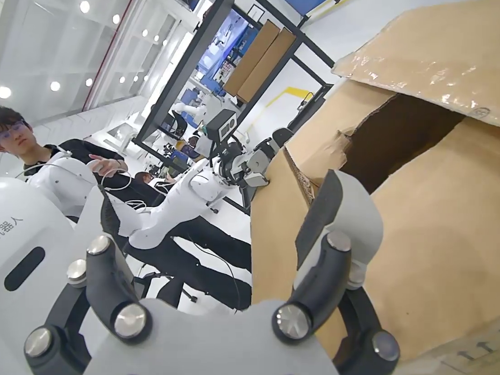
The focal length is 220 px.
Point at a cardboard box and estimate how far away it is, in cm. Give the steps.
Location: (263, 40)
Edge pixels: (228, 93), (274, 24)
Span in the image = √((274 - 228)² + (93 - 24)²) = 83 px
Physical span ≈ 32.2 cm
Depth = focal length × physical span / span in the image = 220 × 32.2 / 83 = 85.3 cm
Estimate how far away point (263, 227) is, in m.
0.296
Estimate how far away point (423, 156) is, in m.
0.164
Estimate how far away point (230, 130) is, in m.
0.428
